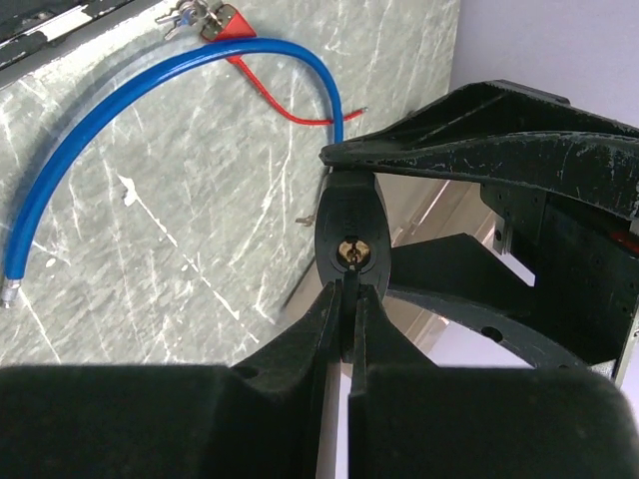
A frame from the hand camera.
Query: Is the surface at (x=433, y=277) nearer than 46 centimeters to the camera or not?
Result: yes
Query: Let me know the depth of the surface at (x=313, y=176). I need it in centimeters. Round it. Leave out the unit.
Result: 58
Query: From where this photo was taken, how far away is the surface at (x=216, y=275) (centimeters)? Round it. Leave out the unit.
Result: 55
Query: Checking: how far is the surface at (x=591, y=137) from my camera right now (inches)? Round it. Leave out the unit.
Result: 5
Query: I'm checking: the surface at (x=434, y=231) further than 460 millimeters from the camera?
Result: yes
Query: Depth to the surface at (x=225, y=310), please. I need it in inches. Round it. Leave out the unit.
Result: 24
